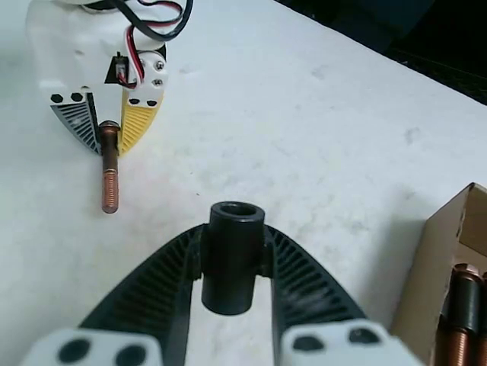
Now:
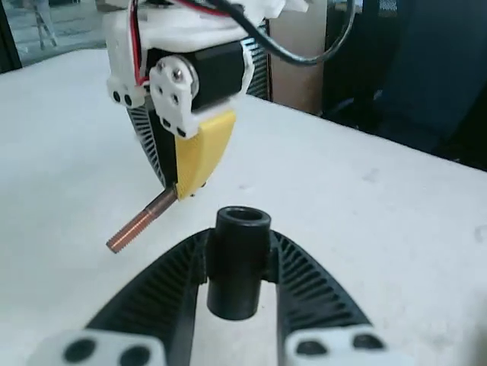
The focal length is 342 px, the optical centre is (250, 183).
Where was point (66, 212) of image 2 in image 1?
out of view
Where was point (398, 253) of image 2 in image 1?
[332, 150]
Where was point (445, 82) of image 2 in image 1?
out of view
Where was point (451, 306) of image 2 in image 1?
[372, 198]
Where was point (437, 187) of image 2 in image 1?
[379, 88]
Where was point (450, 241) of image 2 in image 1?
[382, 140]
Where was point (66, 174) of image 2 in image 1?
out of view
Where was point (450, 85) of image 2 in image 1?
out of view
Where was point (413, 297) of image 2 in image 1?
[339, 190]
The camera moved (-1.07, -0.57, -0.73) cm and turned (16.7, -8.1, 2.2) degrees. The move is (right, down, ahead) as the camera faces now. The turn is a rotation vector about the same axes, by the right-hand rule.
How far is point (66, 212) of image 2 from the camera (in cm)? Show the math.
Same point in image 1: out of view, so can't triangulate
Depth: about 31.4 cm
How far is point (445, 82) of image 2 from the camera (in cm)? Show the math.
Same point in image 1: out of view, so can't triangulate
Depth: about 47.9 cm
